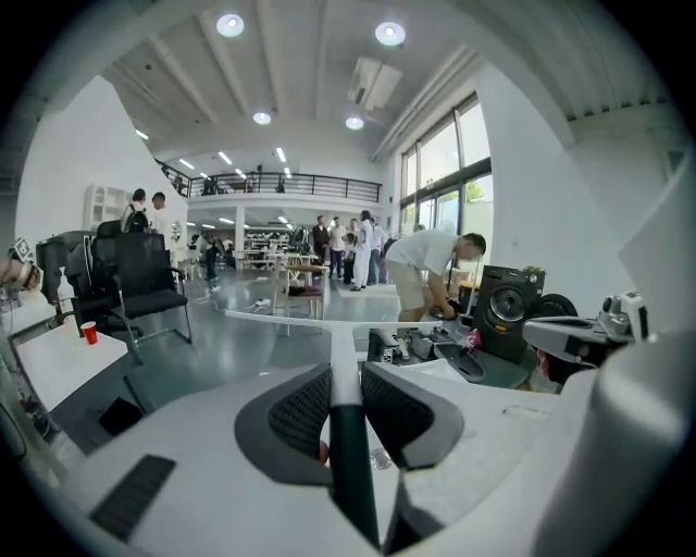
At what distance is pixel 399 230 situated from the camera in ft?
16.840

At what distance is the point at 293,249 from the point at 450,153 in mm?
3853

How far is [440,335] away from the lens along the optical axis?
4.855 ft

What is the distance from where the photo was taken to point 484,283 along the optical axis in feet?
4.298

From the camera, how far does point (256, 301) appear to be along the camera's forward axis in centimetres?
222.2

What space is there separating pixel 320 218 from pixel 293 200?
1766 millimetres

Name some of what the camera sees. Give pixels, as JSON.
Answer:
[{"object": "handle", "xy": [348, 458]}, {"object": "washing machine", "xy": [506, 310]}]

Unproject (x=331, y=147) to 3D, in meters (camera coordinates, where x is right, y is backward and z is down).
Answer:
(-0.577, -4.930, -4.778)

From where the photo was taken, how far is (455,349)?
121.0cm

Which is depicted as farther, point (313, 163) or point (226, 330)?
point (313, 163)

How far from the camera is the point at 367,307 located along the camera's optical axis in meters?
2.466

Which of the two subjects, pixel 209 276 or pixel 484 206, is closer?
pixel 484 206

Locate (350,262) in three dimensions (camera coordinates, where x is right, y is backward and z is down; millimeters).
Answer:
(75, -3566, -389)

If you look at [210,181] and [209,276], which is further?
[210,181]

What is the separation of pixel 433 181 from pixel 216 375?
4.967m

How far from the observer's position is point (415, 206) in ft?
13.415

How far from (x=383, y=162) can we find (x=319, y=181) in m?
2.508

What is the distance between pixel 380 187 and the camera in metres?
5.601
